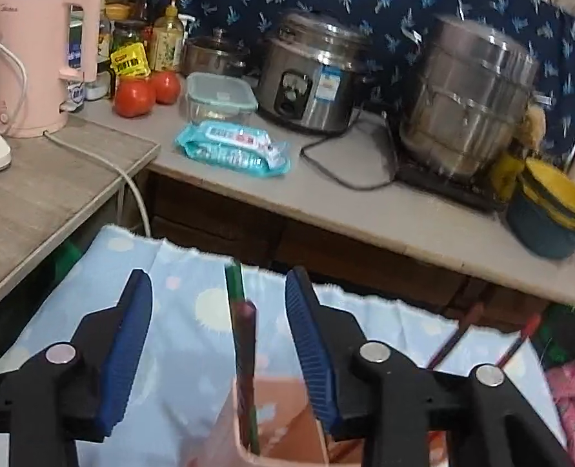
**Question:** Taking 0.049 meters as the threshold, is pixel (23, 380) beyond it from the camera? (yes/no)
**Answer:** yes

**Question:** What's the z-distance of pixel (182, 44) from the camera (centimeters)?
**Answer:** about 93.4 centimeters

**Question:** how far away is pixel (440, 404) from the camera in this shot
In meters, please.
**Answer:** about 0.075 meters

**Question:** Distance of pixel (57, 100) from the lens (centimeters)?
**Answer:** about 53.7 centimeters

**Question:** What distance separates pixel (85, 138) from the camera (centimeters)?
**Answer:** about 57.5 centimeters

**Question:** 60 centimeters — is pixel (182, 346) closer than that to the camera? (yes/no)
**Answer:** yes

